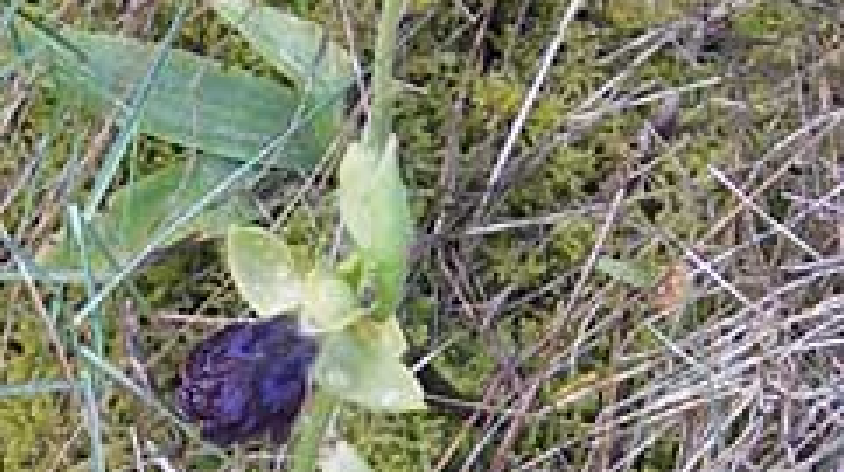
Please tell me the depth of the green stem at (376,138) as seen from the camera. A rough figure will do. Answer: 53 centimetres.
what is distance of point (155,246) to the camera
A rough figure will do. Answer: 55 centimetres.
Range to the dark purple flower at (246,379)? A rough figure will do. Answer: 49 centimetres.
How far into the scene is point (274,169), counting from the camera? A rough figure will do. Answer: 57 centimetres.
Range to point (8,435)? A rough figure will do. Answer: 55 centimetres.
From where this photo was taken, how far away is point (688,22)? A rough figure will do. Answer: 58 centimetres.
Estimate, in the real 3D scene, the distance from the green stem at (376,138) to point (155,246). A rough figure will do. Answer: 4 centimetres.
